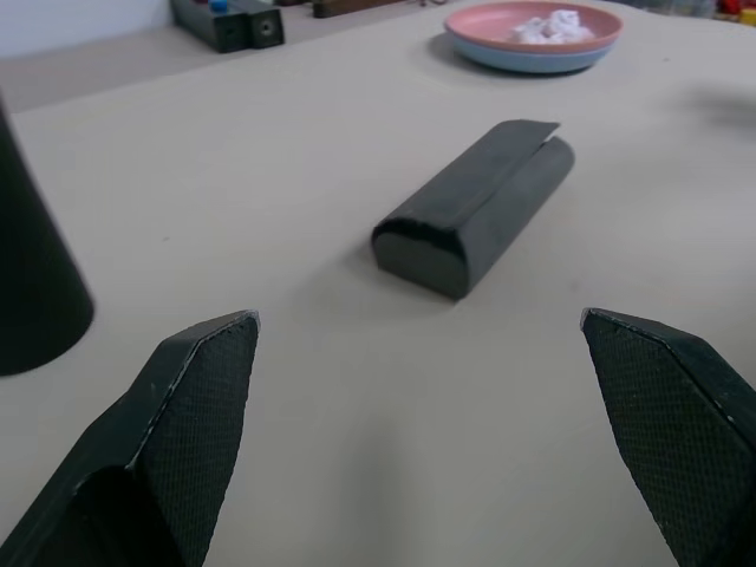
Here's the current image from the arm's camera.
- camera-to-case seen at (474, 210) distance: 23.3 centimetres
- the case seen at (474, 210) width, estimated: 5.8 centimetres
